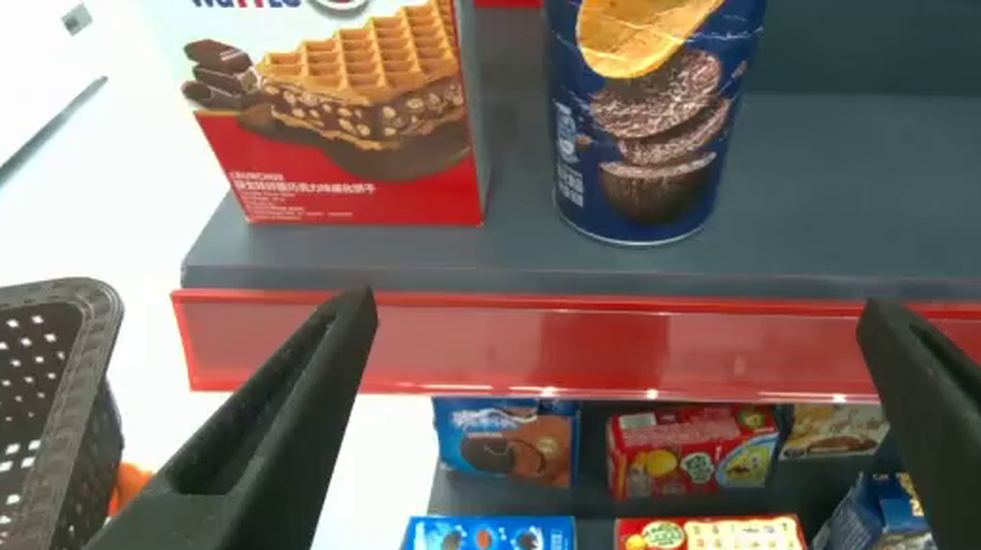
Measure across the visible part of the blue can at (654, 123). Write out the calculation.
Physical size ≈ 6.2 cm
Edges: (553, 123), (733, 123)
Apparent size = 733 - 553 = 180 px
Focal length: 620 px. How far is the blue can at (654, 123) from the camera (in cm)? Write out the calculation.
Depth = focal length × physical size / apparent size = 620 × 6.2 / 180 = 21.4 cm
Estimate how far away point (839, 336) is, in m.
0.228
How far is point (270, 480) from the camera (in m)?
0.082
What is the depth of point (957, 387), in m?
0.100
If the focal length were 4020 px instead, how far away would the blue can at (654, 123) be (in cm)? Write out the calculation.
Depth = focal length × physical size / apparent size = 4020 × 6.2 / 180 = 138.5 cm
